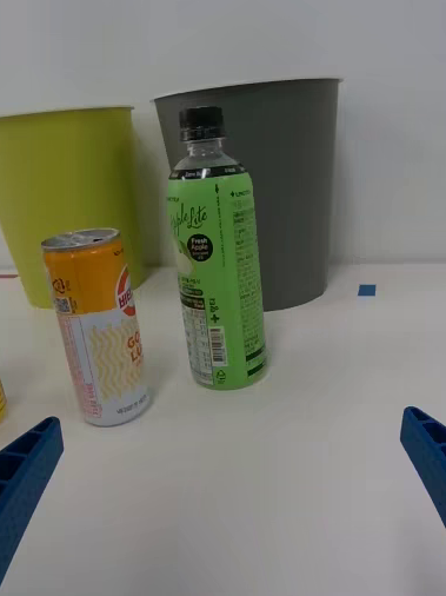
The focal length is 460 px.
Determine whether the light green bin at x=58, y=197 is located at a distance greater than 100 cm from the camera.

no

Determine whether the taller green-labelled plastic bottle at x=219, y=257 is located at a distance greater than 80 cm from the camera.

no

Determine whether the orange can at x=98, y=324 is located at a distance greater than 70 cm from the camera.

no

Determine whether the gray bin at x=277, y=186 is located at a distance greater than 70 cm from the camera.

no

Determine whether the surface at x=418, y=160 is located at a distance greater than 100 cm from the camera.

no

